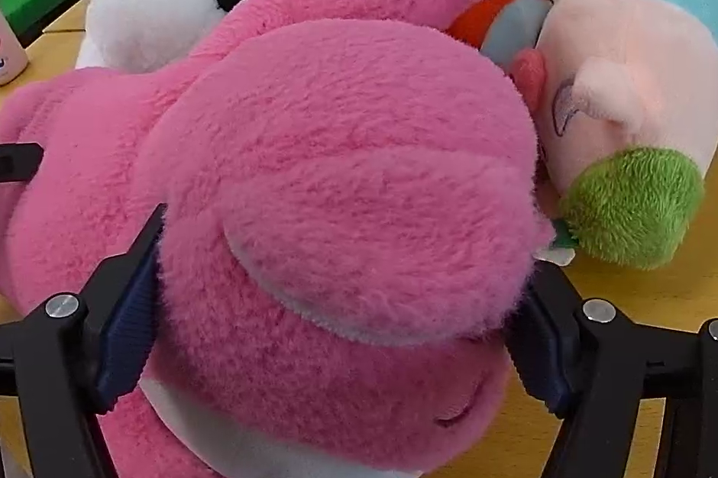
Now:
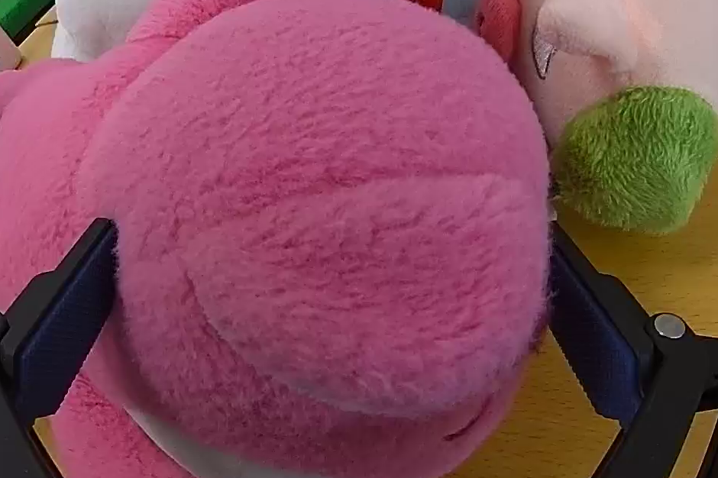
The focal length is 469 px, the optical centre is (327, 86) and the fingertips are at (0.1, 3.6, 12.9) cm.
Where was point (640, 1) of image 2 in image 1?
[647, 77]
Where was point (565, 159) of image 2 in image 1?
[575, 203]
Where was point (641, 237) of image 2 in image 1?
[633, 271]
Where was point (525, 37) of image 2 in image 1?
[548, 98]
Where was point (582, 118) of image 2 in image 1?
[592, 170]
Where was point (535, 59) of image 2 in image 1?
[554, 118]
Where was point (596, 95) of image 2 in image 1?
[606, 152]
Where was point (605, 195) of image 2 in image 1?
[606, 233]
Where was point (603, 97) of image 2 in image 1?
[611, 153]
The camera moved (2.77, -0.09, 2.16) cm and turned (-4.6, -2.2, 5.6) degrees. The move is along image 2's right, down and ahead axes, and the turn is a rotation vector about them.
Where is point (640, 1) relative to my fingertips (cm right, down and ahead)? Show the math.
In image 1: (647, 77)
Lens distortion: too large to triangulate
Depth by eye ≈ 11.4 cm
Right of the camera ≈ 9.2 cm
Down from the camera ≈ -2.5 cm
Offset = (right, down, depth) − fingertips = (9.2, -2.5, 11.4) − (0.1, 3.6, 12.9) = (9.1, -6.1, -1.5) cm
Between the fingers? no
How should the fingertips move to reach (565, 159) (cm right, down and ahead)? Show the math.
In image 1: (575, 203)
Lens distortion: too large to triangulate
Depth by eye ≈ 12.9 cm
Right of the camera ≈ 7.3 cm
Down from the camera ≈ 2.2 cm
Offset = (right, down, depth) − fingertips = (7.3, 2.2, 12.9) − (0.1, 3.6, 12.9) = (7.2, -1.4, 0.0) cm
Between the fingers? no
